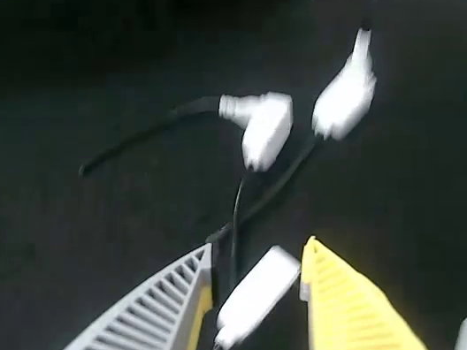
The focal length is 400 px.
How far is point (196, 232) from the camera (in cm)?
26.3
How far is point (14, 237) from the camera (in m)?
0.270
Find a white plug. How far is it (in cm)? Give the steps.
Location: (342, 102)
Edges: (334, 77), (371, 100)
Size in pixels = √((371 − 334)² + (100 − 77)²) = 44 px
Physical size ≈ 3.3 cm
Depth = focal length × physical size / size in pixels = 400 × 3.3 / 44 = 30.0 cm
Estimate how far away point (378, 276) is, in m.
0.239
